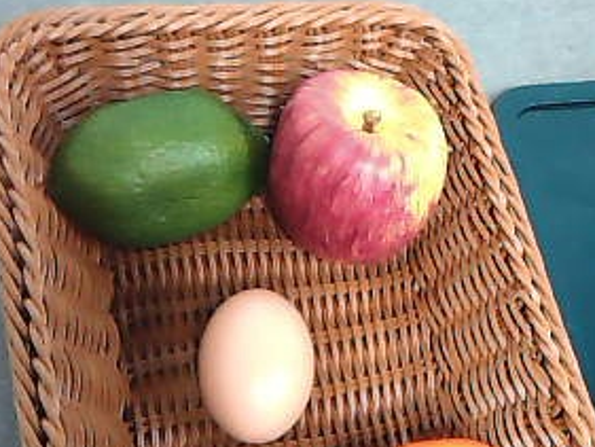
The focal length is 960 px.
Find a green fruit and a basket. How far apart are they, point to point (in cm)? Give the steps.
Green fruit: pixel (153, 168), depth: about 35.5 cm
Basket: pixel (439, 342), depth: about 41.3 cm
Difference across the image: about 12.5 cm
Depth difference = 41.3 - 35.5 = 5.8 cm
Straight-line distance = sqrt(difference across the image^2 + depth difference^2) = sqrt(12.5^2 + 5.8^2) = 13.8 cm
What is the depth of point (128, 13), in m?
0.377
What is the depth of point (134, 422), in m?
0.367
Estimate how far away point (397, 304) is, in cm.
41.7
